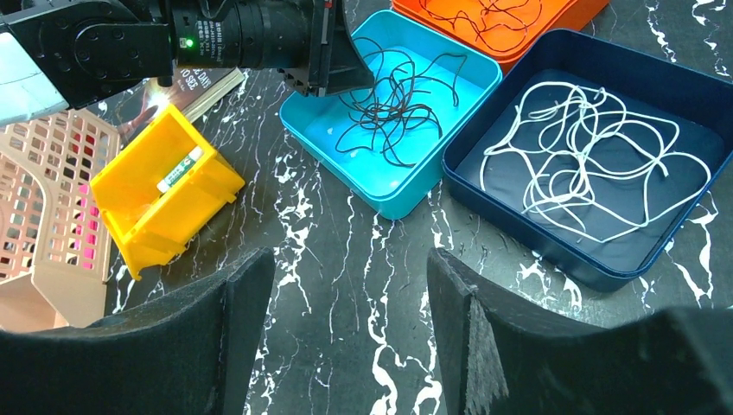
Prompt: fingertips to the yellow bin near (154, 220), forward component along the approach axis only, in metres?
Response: 0.175 m

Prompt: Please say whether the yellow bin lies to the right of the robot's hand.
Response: no

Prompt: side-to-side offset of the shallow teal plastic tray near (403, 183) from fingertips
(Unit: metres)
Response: 0.044 m to the right

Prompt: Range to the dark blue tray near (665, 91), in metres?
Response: 0.334 m

